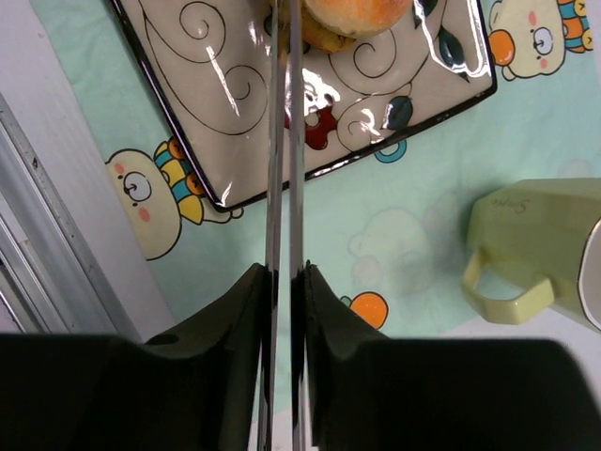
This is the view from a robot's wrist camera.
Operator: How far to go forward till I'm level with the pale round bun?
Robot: 12.1 cm
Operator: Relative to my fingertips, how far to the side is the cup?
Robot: 13.7 cm to the right
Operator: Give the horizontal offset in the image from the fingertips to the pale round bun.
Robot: 3.1 cm to the right
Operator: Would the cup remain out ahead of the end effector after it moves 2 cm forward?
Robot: yes
